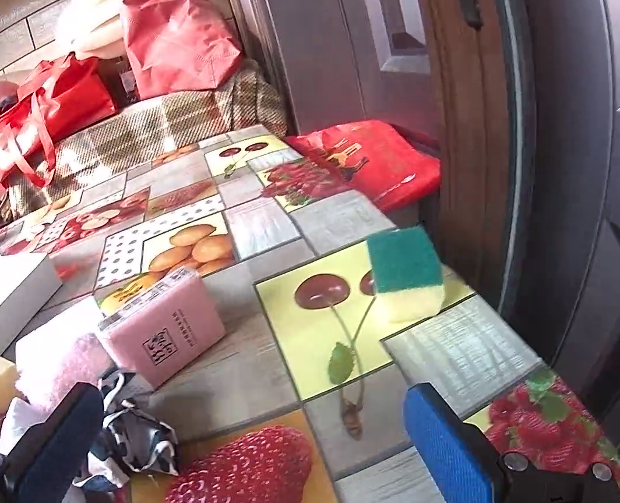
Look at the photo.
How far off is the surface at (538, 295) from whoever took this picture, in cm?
The depth is 43.1 cm.
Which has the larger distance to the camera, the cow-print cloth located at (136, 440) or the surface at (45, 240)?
The surface at (45, 240) is further away.
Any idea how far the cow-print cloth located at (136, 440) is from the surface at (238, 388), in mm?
Around 68 mm, point to point.
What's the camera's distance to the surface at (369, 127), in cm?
Roughly 77.2 cm.
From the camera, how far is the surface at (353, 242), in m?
The camera is 0.295 m from the surface at (353, 242).
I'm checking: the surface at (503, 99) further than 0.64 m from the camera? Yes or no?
No.
